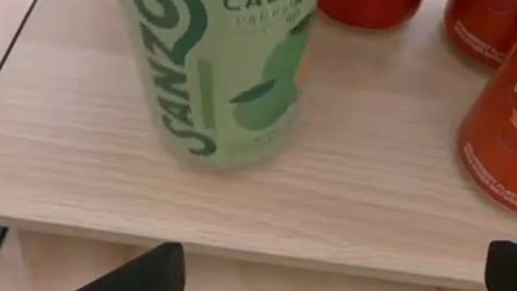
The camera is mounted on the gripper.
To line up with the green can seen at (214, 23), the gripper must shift left.
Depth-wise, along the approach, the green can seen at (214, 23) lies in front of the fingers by 4.8 cm.
